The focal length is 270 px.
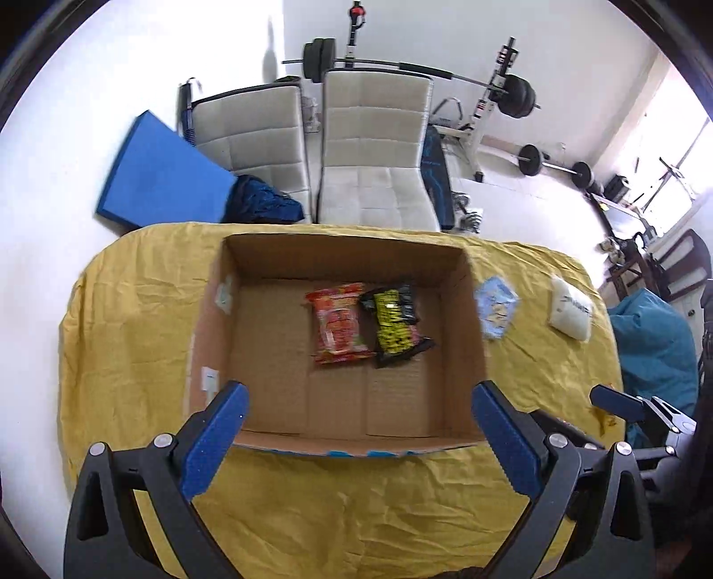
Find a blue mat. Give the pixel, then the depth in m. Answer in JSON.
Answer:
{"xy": [156, 178], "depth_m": 0.480}

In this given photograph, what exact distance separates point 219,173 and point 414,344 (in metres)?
0.76

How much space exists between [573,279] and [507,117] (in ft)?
6.53

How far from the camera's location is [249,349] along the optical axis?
1.195 feet

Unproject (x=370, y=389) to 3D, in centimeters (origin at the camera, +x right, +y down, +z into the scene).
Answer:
(1.7, 11.8, 35.8)

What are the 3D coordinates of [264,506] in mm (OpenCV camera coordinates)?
(-128, 279, 281)

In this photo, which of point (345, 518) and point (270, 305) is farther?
point (270, 305)

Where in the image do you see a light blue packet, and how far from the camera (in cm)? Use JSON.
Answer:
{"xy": [494, 307], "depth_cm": 39.7}

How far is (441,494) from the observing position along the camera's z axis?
305 mm

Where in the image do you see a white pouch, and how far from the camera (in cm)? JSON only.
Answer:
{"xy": [572, 307], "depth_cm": 39.6}

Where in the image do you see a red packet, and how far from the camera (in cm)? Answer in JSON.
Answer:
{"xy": [338, 326], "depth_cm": 36.1}

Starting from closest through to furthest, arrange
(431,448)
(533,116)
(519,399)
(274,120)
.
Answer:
(431,448) < (519,399) < (274,120) < (533,116)

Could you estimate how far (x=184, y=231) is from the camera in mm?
447

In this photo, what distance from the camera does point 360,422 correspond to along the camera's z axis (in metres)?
0.34

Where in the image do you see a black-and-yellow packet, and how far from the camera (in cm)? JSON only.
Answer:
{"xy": [394, 324], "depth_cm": 36.8}

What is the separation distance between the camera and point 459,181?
5.321 feet

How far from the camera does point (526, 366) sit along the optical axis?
1.276ft

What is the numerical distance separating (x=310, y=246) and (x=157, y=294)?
0.30m

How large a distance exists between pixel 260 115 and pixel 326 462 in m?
0.88

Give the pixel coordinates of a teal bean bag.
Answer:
(654, 348)

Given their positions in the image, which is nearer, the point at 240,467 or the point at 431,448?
the point at 431,448

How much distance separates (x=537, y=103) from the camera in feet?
4.58

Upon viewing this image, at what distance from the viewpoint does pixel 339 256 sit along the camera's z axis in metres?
0.37
